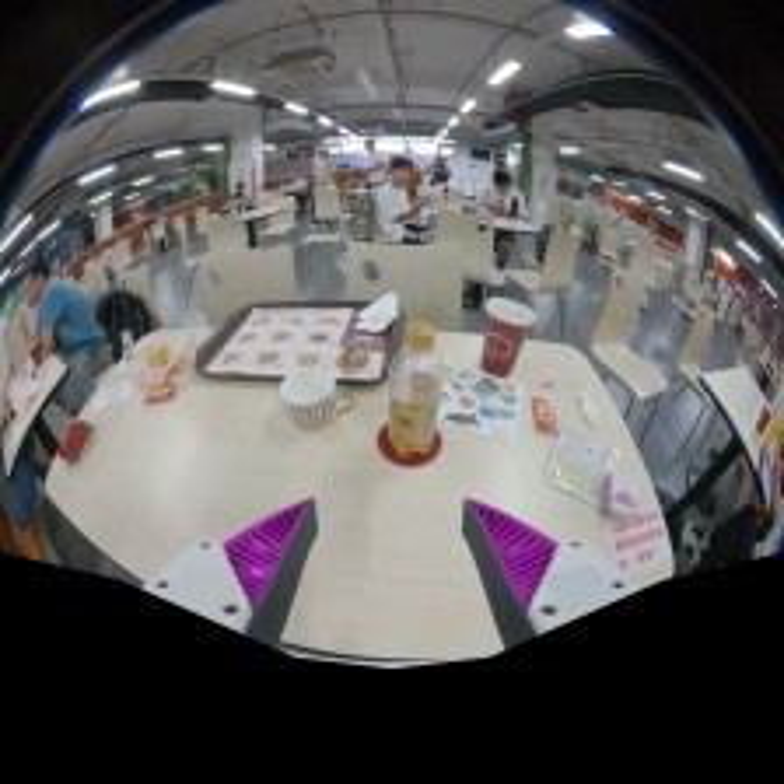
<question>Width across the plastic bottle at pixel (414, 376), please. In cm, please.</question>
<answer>5.4 cm</answer>
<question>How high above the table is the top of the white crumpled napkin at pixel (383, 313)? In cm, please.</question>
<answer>4.5 cm</answer>
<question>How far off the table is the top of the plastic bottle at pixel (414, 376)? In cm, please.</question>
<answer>17.8 cm</answer>
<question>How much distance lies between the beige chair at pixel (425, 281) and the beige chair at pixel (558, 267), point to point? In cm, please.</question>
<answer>126.4 cm</answer>
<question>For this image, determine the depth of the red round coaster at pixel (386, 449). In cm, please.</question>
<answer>41.4 cm</answer>
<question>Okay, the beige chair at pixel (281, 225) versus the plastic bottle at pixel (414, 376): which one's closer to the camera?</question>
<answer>The plastic bottle</answer>
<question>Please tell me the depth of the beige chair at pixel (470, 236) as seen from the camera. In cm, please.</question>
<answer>156.7 cm</answer>
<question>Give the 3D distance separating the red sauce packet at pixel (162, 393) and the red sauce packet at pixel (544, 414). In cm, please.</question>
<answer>71.3 cm</answer>
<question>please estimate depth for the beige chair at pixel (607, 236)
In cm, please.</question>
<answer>318.1 cm</answer>
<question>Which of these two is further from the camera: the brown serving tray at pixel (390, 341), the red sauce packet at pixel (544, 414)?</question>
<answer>The brown serving tray</answer>
